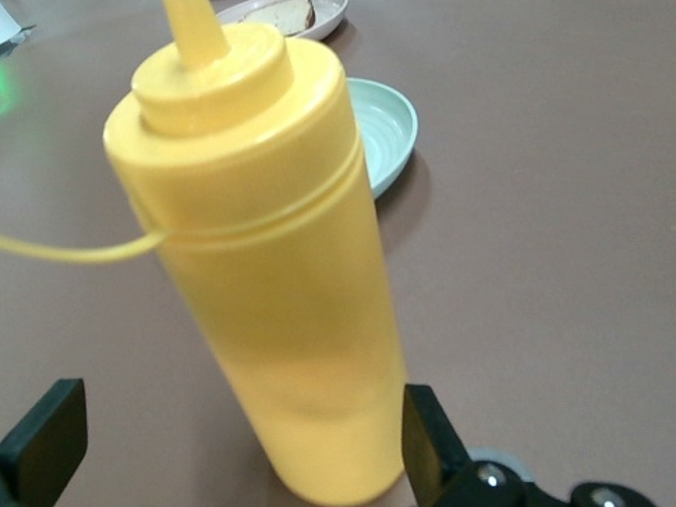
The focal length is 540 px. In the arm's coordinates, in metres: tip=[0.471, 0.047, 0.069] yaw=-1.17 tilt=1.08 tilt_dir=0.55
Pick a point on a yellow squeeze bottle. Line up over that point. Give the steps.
Yellow squeeze bottle: at (233, 142)
Going straight down, the gripper lands at: (249, 396)
Error right in the image ≈ 0.024 m (measured parallel to the ground, though from here the point appears left of the landing spot)
Error up in the image ≈ -0.002 m
Image right, in the arm's axes = (cos(yaw), sin(yaw)) = (cos(-1.17), sin(-1.17)) = (0.390, -0.921)
Image up, in the arm's axes = (-sin(yaw), cos(yaw)) = (0.921, 0.390)
Move = error right * image right + error up * image up = 0.024 * (0.390, -0.921) + (-0.002) * (0.921, 0.390) = (0.008, -0.023) m
New position = tip + move = (0.471, 0.047) + (0.008, -0.023) = (0.479, 0.024) m
Length of the move = sqrt(0.008^2 + (-0.023)^2) = 0.024 m
Already lined up (within 0.02 m)? 0.024 >= 0.02, so no
